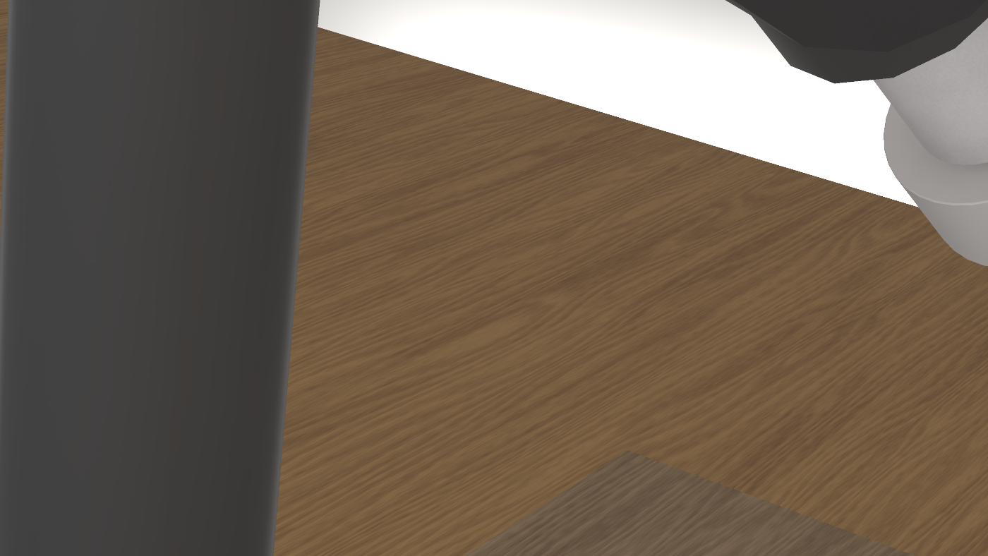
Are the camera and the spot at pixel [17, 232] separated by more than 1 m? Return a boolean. False
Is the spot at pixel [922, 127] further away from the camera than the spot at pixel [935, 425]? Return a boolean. False
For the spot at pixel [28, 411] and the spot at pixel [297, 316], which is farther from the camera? spot at pixel [297, 316]
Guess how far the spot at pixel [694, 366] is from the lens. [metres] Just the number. 3.82
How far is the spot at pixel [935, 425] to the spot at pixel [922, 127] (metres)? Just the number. 3.17
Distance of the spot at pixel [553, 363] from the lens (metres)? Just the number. 3.73
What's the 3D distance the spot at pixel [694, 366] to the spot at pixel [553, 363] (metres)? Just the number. 0.26
